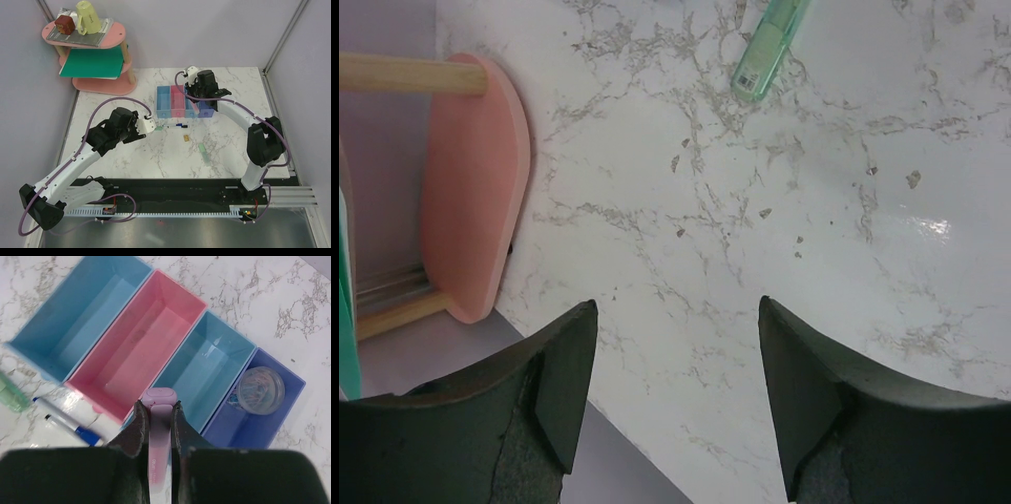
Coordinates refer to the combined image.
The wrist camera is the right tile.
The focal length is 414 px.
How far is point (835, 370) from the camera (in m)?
0.082
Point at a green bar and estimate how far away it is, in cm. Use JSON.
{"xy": [767, 51], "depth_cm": 27.4}
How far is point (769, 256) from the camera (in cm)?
32.9
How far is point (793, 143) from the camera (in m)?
0.294
